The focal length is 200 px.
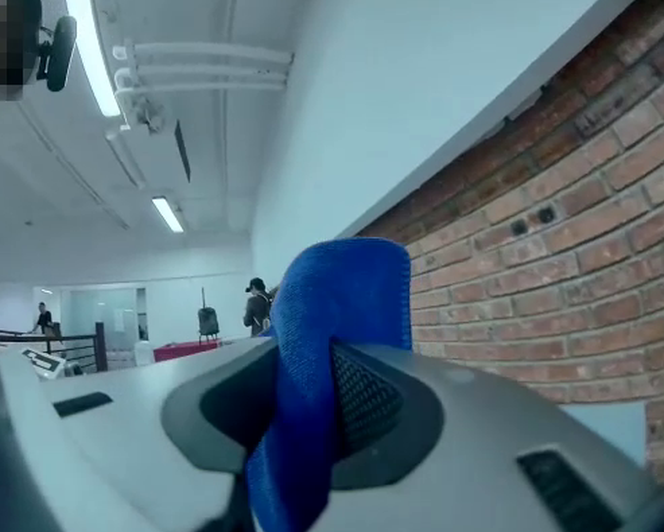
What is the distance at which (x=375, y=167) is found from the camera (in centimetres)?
62.8

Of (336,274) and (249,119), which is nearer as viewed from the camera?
(336,274)

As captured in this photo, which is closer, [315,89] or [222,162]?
[315,89]

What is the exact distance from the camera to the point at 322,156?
0.929m

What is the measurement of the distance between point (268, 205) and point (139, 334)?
415.2cm

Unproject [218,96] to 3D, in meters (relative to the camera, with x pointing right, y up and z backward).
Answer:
(-1.158, 1.779, -1.498)

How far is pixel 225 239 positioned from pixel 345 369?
4.906 metres

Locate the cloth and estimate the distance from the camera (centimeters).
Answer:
[322,361], 10.3 centimeters

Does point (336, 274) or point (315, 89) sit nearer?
point (336, 274)

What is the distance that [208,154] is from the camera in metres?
2.203

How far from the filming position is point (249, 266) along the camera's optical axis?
4.417 metres

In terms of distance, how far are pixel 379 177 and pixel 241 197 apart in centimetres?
324.6

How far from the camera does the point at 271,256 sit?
2.337 m

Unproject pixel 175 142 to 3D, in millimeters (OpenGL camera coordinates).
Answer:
(-1506, 1185, -1407)

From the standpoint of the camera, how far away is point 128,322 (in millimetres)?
3113

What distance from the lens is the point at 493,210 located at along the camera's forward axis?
45.5 cm

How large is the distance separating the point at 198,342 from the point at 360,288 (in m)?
4.193

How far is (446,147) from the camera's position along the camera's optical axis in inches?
16.54
